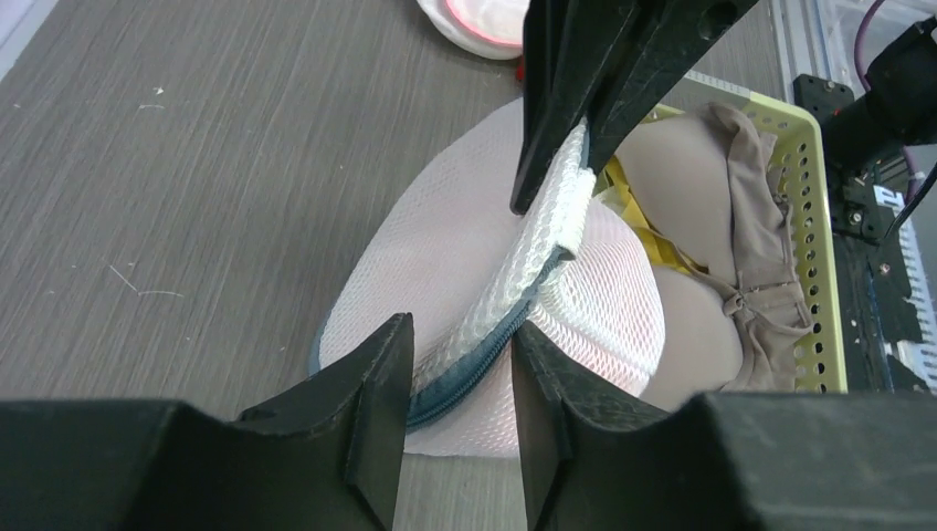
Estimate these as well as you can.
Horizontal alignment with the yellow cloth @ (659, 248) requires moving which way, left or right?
right

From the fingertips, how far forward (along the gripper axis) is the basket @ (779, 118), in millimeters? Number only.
274

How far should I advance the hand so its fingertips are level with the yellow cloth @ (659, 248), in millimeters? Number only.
172

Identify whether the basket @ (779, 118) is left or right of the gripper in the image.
right

